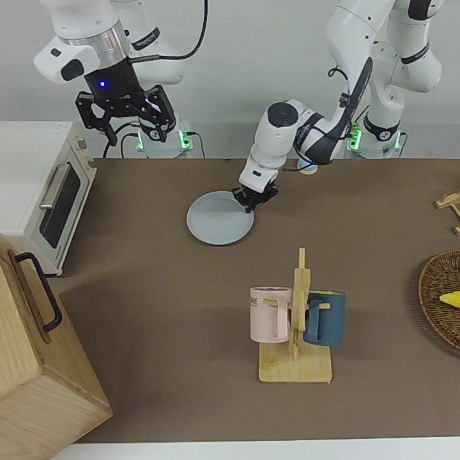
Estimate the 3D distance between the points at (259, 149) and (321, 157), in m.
0.144
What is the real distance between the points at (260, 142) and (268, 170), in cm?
8.2
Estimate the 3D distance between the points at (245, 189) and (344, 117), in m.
0.312
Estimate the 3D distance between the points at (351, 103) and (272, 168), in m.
0.231
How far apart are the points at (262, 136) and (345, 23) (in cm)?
29.1
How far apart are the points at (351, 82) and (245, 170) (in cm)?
30.9
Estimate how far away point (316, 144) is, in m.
0.897
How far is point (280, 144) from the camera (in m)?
0.861
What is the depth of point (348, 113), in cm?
88.1
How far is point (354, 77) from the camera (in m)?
0.857
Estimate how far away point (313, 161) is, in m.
0.927
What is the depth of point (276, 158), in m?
0.901
